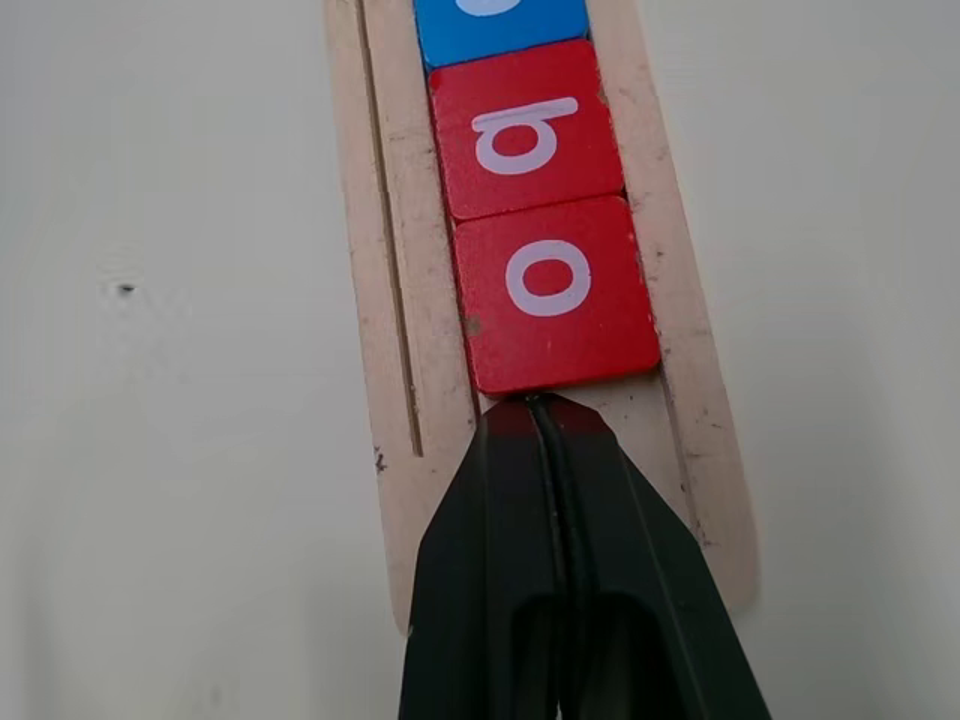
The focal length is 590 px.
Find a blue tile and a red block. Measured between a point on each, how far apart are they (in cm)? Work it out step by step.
Blue tile: pixel (461, 30), depth ≈ 10.8 cm
Red block: pixel (521, 119), depth ≈ 10.4 cm
Gap across the image ≈ 2.1 cm
Depth gap = 10.8 - 10.4 = 0.4 cm
Distance = √(gap across the image² + depth gap²) = √(2.1² + 0.4²) = 2.1 cm
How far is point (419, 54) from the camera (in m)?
0.113
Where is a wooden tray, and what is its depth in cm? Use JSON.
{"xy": [671, 420], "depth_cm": 9.9}
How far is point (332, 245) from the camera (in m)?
0.114
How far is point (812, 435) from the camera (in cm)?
10.0
